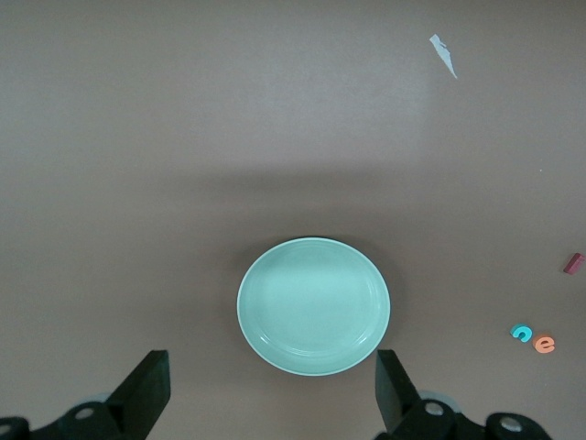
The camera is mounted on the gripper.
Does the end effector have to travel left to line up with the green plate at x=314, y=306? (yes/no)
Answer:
no
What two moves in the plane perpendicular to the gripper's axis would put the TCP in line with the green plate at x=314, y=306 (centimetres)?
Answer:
right: 3.5 centimetres, down: 7.6 centimetres
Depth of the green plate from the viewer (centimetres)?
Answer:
47.6 centimetres
